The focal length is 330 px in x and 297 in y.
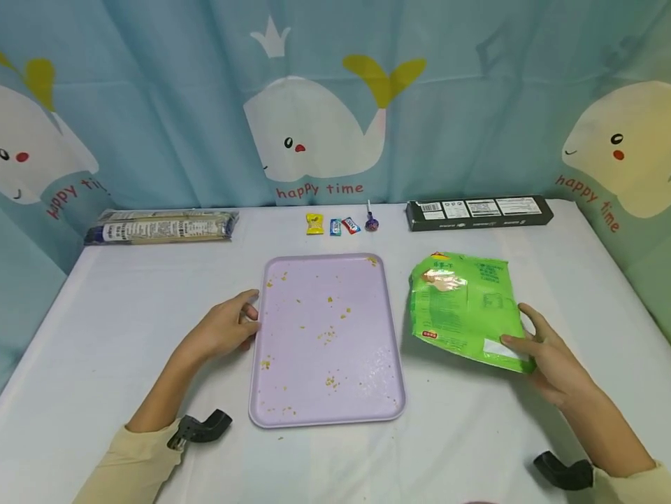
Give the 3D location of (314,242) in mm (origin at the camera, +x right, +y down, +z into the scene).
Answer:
(-41, -21, 658)

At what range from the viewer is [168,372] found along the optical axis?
397 millimetres

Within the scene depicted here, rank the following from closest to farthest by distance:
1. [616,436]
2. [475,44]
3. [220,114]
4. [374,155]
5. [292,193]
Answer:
[616,436] → [475,44] → [220,114] → [374,155] → [292,193]

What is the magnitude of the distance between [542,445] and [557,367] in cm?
12.9

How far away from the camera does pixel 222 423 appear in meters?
0.420

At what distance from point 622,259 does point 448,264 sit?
13.40 inches

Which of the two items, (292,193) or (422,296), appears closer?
(422,296)

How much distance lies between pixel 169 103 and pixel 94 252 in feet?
1.101

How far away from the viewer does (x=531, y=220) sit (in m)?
0.646

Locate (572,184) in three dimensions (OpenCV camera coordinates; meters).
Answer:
(0.513, -0.161, 0.699)

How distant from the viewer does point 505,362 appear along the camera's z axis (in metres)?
0.445

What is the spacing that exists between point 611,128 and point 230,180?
711 mm

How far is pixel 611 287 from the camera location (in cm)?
56.0

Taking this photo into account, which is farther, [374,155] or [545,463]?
[374,155]

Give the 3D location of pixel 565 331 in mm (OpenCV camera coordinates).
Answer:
(360, 138, 506)

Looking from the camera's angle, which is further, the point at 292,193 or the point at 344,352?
the point at 292,193

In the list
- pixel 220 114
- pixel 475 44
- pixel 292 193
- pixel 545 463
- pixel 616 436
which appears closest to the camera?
pixel 616 436

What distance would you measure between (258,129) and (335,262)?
28.2 centimetres

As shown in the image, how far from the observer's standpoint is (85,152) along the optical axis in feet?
1.947

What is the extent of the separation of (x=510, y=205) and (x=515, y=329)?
1.007 ft

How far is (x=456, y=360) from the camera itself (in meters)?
0.499

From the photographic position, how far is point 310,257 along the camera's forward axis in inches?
24.85

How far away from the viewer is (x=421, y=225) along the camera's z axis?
0.646m
